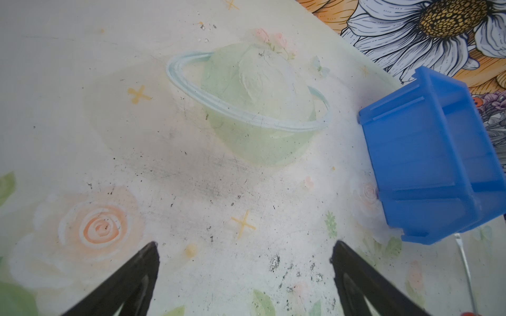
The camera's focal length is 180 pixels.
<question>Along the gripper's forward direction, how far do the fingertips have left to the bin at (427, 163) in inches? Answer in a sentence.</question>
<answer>Looking down the gripper's axis, the fingertips are behind the bin at (427, 163) by 6.1 inches.</answer>
